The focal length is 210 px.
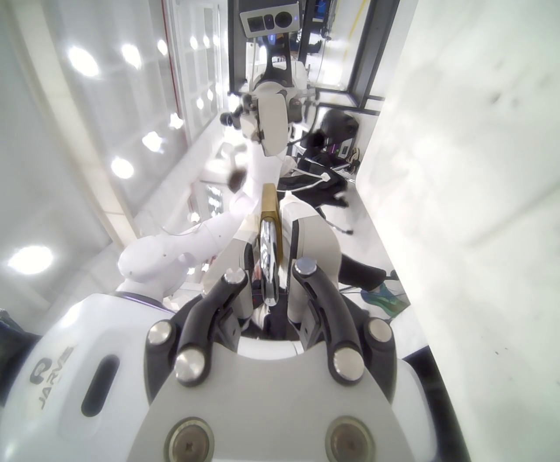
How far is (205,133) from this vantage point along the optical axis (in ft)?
17.020

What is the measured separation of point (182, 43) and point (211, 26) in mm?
855

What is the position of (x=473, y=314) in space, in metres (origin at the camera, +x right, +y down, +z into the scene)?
(0.200, 0.094, 0.198)

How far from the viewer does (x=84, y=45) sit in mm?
2453

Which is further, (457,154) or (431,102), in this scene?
(431,102)

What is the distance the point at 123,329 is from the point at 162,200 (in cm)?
461.1

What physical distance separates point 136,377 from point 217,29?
5998 millimetres

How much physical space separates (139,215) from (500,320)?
4.822m

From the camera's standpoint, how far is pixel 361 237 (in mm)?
1803

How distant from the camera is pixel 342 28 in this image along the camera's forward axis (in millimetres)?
2328

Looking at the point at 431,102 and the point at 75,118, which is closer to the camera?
the point at 431,102

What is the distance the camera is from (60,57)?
222.8cm

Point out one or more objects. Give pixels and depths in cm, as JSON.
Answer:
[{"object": "padlock", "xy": [268, 203], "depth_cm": 11.1}]

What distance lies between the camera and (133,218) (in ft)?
13.079

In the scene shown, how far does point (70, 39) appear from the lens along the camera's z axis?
2.265m

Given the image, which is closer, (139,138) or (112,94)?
(112,94)

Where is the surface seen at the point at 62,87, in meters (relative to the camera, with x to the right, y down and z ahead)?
(-2.530, -1.591, 2.258)

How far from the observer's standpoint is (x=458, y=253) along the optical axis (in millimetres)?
225
